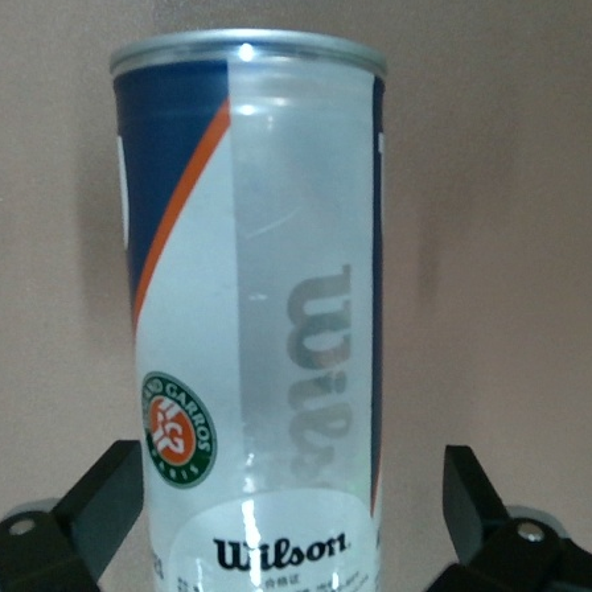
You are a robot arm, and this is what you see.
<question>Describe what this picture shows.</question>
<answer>A clear Wilson tennis ball can with a Roland Garros logo is seen against a plain beige-brown surface, with two black gripper fingers at the lower corners.</answer>
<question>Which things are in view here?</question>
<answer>In view are a Wilson tennis ball can, two black gripper fingers and a plain beige-brown surface.</answer>
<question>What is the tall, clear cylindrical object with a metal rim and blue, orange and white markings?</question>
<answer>It is a Wilson tennis ball can.</answer>
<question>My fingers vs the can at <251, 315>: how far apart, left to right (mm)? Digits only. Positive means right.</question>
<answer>-7</answer>
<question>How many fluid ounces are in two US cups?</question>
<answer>Two US cups hold 16 US fluid ounces.</answer>
